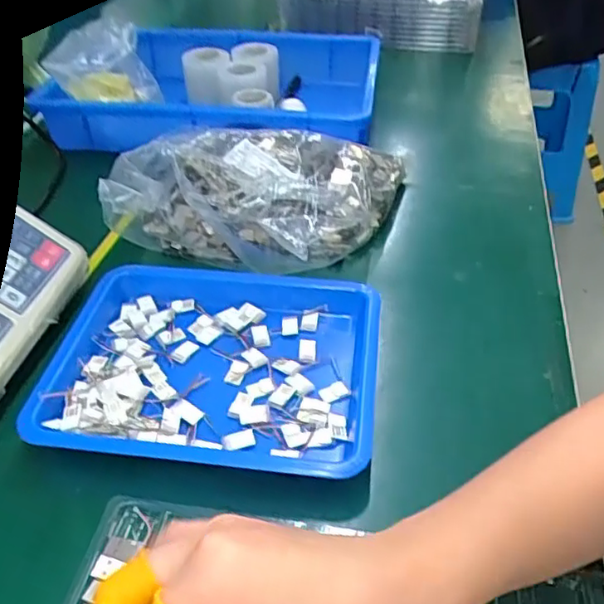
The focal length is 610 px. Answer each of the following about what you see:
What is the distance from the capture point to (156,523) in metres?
0.345

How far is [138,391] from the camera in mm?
413

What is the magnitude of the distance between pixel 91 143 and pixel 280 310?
330 mm

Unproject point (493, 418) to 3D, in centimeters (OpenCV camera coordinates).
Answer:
(13.0, 7.9, 41.9)

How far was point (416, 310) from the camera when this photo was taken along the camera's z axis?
48.6 cm

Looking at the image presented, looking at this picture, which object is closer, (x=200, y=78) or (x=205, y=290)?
(x=205, y=290)

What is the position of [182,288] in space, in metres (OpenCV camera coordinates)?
(-0.096, -0.011, 0.493)

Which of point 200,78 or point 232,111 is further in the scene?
point 200,78

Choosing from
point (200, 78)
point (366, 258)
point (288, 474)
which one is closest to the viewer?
point (288, 474)

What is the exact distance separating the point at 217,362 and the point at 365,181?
22.8 cm

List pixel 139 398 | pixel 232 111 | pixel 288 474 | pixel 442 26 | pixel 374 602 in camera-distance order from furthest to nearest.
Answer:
pixel 442 26 → pixel 232 111 → pixel 139 398 → pixel 288 474 → pixel 374 602

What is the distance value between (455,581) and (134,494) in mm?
206

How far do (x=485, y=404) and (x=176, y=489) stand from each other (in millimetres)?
215

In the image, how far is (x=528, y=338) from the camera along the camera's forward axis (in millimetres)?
459

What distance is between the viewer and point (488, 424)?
1.367 ft

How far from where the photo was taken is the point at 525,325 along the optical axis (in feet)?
1.546

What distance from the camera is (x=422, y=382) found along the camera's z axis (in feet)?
1.445

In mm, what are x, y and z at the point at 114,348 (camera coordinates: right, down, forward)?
(-136, 34, 446)

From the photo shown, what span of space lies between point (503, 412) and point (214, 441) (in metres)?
0.196

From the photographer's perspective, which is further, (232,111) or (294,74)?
(294,74)

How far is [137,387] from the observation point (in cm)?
41.5

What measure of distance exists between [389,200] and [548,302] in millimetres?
168

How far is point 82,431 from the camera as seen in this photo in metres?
0.374
